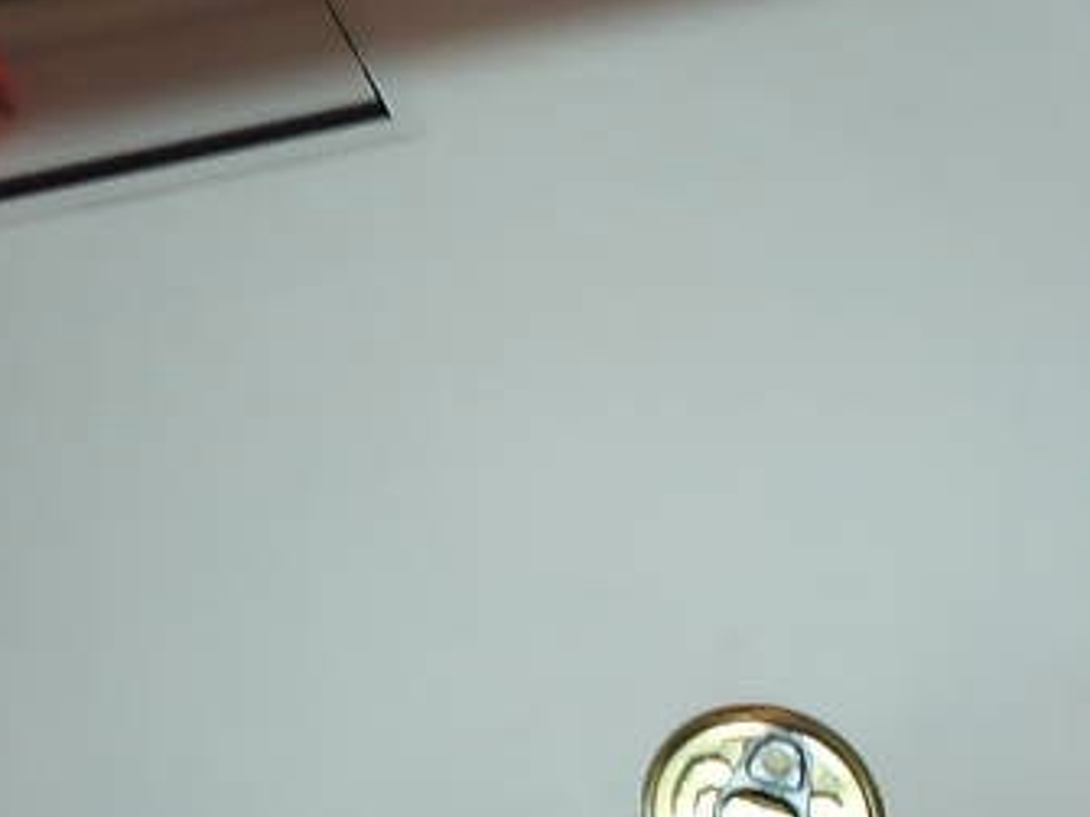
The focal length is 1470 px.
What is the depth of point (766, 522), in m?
0.485
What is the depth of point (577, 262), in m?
0.567
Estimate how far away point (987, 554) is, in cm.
47.7
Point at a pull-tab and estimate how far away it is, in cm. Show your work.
Location: (759, 808)
Endpoints: (720, 797), (808, 797)
Size in the image = 808 − 720 = 88 px
Actual size ≈ 2.0 cm
Distance from the camera = focal length × actual size ÷ size in the image = 1470 × 2.0 ÷ 88 = 33.4 cm
